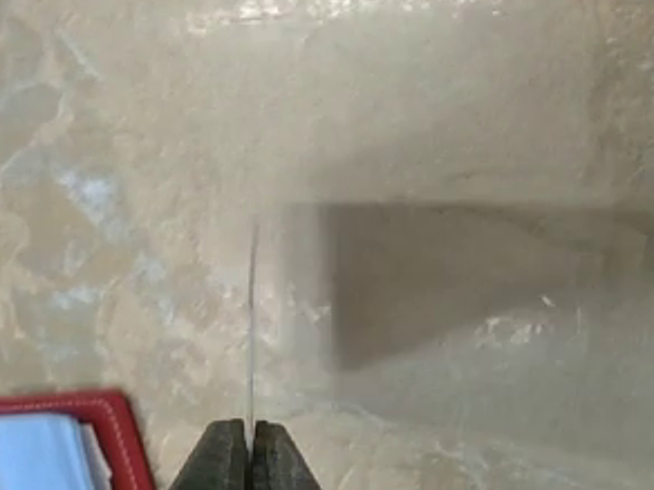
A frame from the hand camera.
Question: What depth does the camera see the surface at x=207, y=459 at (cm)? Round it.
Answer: It's 12 centimetres away.

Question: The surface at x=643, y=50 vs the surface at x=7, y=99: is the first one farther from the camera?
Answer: nope

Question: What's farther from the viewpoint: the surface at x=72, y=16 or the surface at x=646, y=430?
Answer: The more distant is the surface at x=72, y=16.

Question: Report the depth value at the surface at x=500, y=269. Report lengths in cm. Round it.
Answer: Roughly 19 centimetres.

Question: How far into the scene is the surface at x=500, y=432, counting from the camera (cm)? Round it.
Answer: 20 centimetres from the camera.

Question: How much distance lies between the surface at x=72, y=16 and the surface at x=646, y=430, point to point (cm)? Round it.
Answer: That's roughly 17 centimetres.

